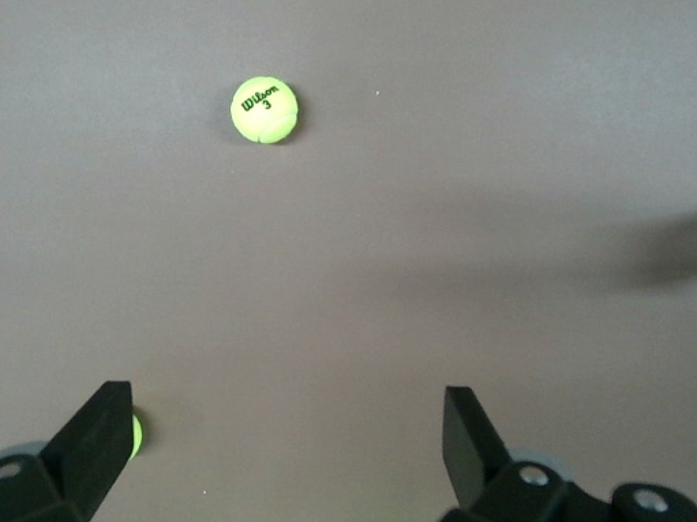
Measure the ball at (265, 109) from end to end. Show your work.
True size ≈ 6.8 cm
Opposite edges: (231, 109), (298, 109)
Size in pixels = 298 - 231 = 67 px
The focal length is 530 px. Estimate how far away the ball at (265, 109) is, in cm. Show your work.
Distance from the camera = focal length · true size / size in pixels = 530 · 6.8 / 67 = 53.8 cm
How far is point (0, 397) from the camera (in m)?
0.644
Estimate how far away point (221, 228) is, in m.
0.607
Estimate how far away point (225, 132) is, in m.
0.591
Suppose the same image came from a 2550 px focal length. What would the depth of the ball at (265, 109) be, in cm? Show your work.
Distance from the camera = focal length · true size / size in pixels = 2550 · 6.8 / 67 = 258.8 cm
